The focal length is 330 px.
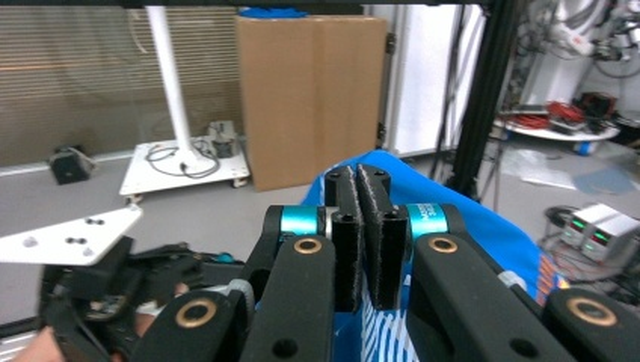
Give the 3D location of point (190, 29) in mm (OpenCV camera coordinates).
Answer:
(-766, -894, 1934)

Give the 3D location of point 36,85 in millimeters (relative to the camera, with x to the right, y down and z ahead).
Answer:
(-1593, -534, 1832)

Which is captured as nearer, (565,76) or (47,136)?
(47,136)

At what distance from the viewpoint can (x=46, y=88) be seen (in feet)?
6.082

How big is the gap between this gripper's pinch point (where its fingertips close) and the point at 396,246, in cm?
3.2

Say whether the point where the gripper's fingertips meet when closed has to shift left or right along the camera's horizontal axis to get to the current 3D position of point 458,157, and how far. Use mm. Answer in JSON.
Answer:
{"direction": "right", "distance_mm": 535}

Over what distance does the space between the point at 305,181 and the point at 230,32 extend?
1044mm

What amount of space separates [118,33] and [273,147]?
1129 millimetres

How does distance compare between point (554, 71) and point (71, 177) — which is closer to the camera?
point (71, 177)

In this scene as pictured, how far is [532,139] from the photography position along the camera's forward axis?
8.376 ft

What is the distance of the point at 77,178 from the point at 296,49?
4.842ft

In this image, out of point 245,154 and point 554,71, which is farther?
point 554,71

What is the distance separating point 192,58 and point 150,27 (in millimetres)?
269

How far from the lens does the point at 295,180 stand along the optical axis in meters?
1.866

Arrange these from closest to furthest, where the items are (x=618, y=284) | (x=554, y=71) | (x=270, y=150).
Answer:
(x=618, y=284)
(x=270, y=150)
(x=554, y=71)

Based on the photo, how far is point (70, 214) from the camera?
162.9 cm

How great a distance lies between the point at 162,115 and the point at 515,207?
221.8cm

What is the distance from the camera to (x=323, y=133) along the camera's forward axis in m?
1.784

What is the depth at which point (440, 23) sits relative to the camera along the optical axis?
63.72 inches

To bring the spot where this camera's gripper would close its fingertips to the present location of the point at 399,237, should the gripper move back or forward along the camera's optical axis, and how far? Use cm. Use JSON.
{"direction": "back", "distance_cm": 2.9}

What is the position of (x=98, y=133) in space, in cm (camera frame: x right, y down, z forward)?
(-139.7, -29.5, 205.6)

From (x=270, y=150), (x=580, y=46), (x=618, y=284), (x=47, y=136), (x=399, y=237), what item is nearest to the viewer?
(x=399, y=237)

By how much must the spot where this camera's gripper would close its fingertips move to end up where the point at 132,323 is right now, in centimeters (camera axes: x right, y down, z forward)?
(-14.1, 9.4, 11.7)

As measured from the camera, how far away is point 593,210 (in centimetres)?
148.2

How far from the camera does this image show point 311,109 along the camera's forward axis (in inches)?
66.92

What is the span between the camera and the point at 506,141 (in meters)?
2.523

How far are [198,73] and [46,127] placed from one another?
94.4 centimetres
